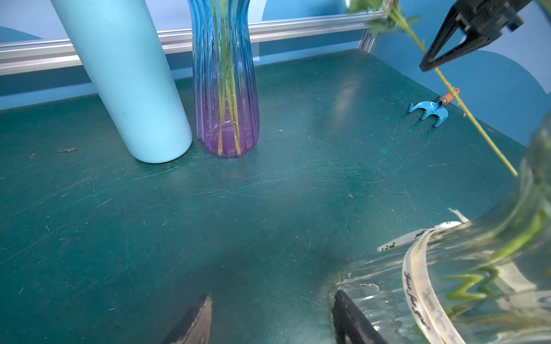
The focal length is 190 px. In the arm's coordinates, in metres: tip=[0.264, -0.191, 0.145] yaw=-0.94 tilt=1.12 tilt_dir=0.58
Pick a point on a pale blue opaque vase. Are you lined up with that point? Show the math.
Pale blue opaque vase: pixel (110, 27)
Going straight down, the gripper lands at: (259, 317)
Offset right in the picture ≈ -0.149 m
Offset up in the picture ≈ 0.192 m
Picture right, in the arm's axes = (cos(yaw), sin(yaw)) = (cos(-0.94), sin(-0.94)) = (0.590, -0.808)
Picture up, in the arm's axes = (-sin(yaw), cos(yaw)) = (0.808, 0.590)
Move = offset right × picture right + offset up × picture up = -0.149 × (0.590, -0.808) + 0.192 × (0.808, 0.590) = (0.067, 0.234) m
Goal = tip + move = (0.264, -0.191) + (0.067, 0.234) = (0.331, 0.043) m
Length of the move = √(0.067² + 0.234²) = 0.243 m
Lined up (within 0.02 m)? 0.243 ≥ 0.02, so no
